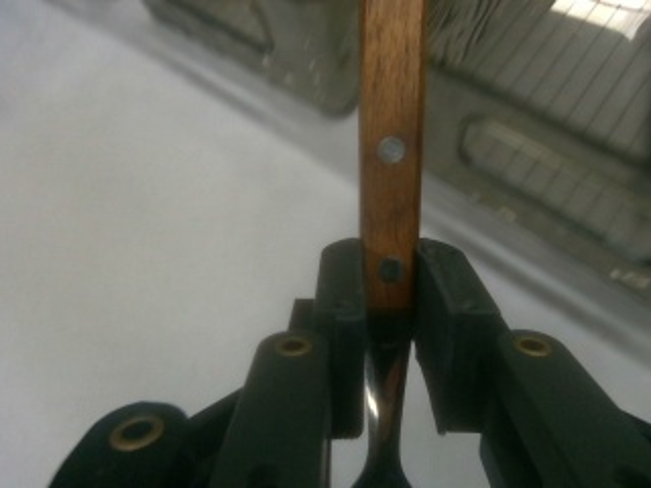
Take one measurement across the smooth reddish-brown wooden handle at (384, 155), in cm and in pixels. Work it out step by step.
Actual size ≈ 1.1 cm
Opposite edges: (361, 155), (420, 155)
Size in pixels = 420 − 361 = 59 px
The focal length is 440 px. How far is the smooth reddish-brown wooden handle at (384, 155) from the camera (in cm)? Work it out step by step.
Distance from the camera = focal length × actual size ÷ size in pixels = 440 × 1.1 ÷ 59 = 8.2 cm
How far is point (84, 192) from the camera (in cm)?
23.3
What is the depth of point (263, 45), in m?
0.208
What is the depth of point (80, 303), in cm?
21.2
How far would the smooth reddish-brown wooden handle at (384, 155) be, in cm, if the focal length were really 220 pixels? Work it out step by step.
Distance from the camera = focal length × actual size ÷ size in pixels = 220 × 1.1 ÷ 59 = 4.1 cm
